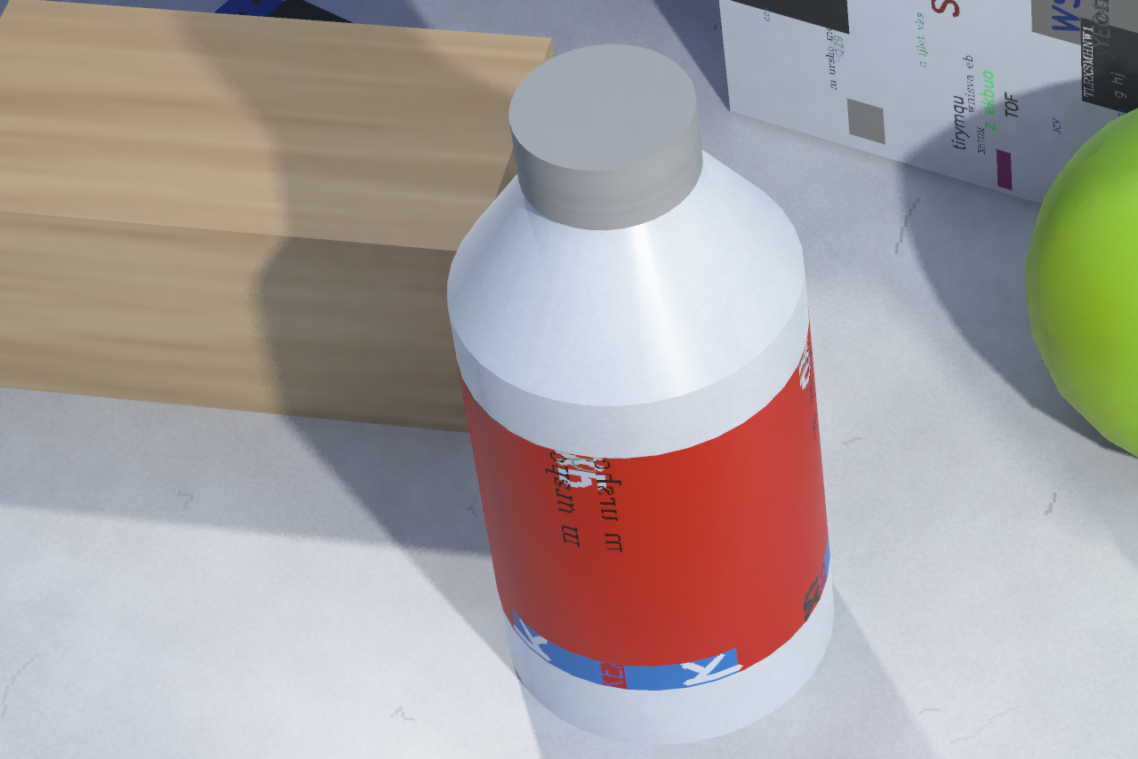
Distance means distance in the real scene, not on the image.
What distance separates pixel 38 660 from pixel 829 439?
0.153m

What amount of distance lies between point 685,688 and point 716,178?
0.096 meters

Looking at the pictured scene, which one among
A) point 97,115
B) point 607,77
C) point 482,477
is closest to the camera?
point 607,77

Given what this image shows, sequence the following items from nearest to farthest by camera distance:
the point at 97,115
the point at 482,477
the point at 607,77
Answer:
the point at 607,77 < the point at 482,477 < the point at 97,115

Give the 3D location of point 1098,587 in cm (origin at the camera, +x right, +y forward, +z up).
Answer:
(9.5, 71.9, -3.7)

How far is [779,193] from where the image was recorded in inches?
31.49

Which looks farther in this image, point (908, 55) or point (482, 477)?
point (908, 55)

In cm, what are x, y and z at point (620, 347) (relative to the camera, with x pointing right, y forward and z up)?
(0.8, 64.1, 0.5)

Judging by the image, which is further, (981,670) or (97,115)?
(97,115)

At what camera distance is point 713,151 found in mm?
811

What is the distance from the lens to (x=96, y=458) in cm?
76.8

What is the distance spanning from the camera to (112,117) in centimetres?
76.3

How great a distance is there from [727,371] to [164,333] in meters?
0.156

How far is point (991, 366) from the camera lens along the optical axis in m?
0.760

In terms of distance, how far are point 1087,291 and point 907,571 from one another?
0.063 meters

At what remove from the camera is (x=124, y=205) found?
74.5cm

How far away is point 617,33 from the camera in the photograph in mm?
839

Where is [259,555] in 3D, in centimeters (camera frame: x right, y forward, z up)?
(-5.8, 74.6, -3.3)

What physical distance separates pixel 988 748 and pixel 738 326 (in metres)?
0.099

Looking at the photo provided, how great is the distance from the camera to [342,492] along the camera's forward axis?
0.755 meters

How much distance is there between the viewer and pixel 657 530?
66.4cm

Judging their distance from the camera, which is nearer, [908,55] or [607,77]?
[607,77]

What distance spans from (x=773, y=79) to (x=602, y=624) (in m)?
0.162
